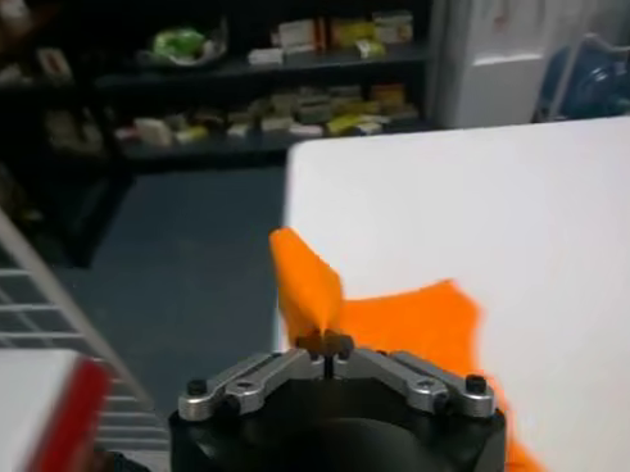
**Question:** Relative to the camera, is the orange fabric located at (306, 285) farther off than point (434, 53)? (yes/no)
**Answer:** No.

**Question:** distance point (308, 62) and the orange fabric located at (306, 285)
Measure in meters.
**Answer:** 1.53

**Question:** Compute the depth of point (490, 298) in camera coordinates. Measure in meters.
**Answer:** 0.41

